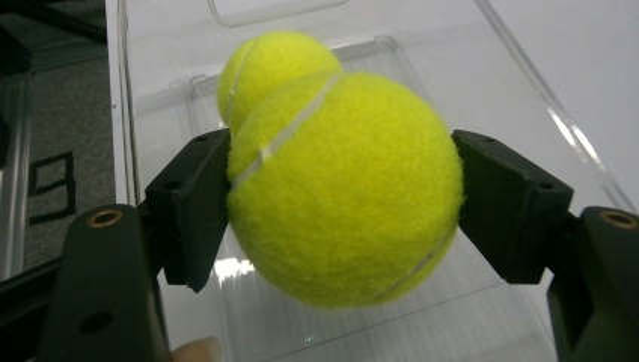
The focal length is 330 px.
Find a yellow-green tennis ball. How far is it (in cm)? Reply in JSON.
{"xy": [344, 169], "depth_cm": 7.9}
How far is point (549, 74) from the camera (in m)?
0.223
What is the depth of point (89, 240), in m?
0.066
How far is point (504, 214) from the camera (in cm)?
8.4
